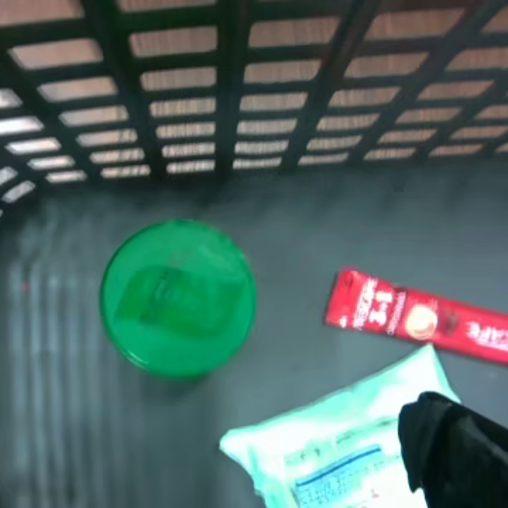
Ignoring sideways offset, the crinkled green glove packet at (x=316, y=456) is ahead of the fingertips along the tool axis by 9.8 centimetres.
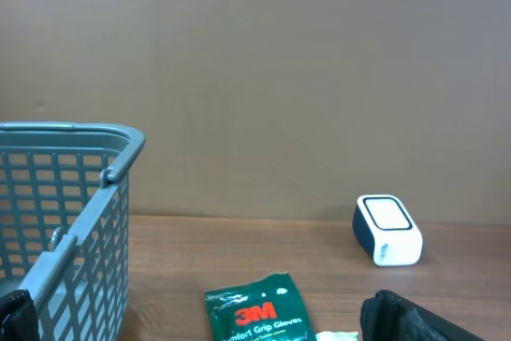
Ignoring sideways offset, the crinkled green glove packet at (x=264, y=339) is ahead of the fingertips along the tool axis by 24.3 centimetres.
